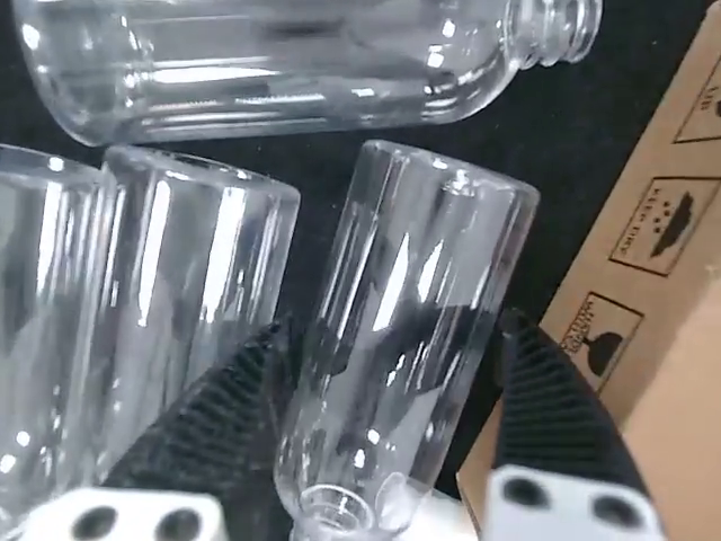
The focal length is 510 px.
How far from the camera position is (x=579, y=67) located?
0.134 m

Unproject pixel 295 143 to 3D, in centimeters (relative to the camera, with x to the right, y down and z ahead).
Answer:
(-1.5, -3.2, 13.3)

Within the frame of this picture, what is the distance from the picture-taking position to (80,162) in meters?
0.130

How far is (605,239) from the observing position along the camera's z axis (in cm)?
13.7

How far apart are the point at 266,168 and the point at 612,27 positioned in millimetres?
97

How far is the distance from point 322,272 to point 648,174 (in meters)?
0.088

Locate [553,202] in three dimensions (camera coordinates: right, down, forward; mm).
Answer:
(55, -17, 142)

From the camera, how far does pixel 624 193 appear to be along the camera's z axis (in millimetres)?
137

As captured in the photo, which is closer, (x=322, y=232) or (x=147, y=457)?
(x=147, y=457)

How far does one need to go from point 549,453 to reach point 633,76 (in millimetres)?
104

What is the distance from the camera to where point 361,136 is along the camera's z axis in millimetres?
134

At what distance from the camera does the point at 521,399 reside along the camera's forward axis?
99mm

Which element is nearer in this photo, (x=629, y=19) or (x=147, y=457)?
(x=147, y=457)

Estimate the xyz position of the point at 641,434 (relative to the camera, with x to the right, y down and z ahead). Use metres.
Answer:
(0.060, 0.035, 0.107)

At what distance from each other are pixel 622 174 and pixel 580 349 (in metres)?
0.051

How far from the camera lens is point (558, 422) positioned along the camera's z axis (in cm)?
9.4

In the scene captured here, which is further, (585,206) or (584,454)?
(585,206)

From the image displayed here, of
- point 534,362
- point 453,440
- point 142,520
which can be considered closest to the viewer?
point 142,520

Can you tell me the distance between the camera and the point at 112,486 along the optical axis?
0.082 meters

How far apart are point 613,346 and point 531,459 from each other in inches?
1.83

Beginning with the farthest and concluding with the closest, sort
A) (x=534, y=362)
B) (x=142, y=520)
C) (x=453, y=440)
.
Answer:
1. (x=453, y=440)
2. (x=534, y=362)
3. (x=142, y=520)

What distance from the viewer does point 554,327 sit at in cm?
14.2

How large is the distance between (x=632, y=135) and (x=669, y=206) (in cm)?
2.9
